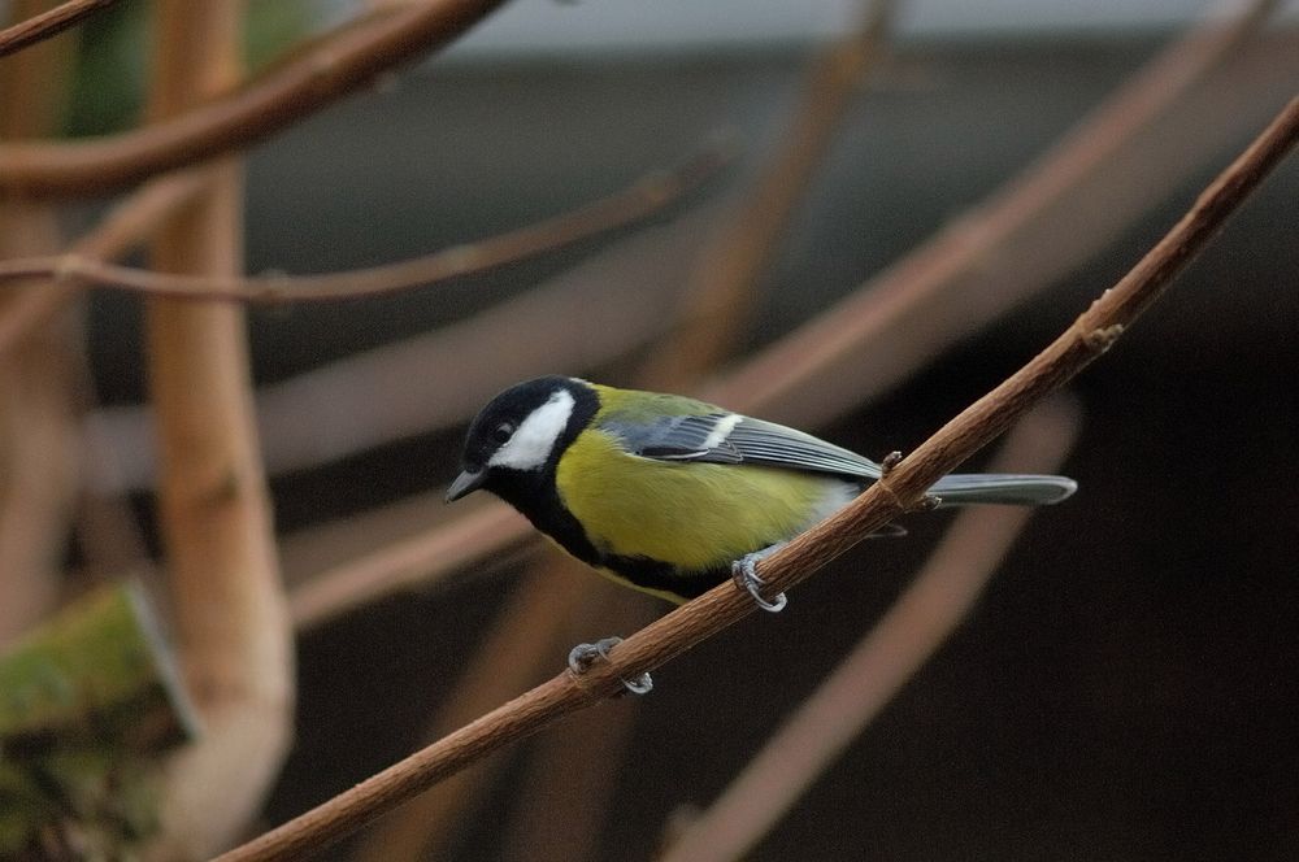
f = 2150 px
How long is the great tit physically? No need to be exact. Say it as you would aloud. One hundred twenty-eight millimetres.
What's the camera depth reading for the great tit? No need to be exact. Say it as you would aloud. Four hundred sixty millimetres.
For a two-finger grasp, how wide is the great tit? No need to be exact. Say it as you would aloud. Forty-two millimetres.
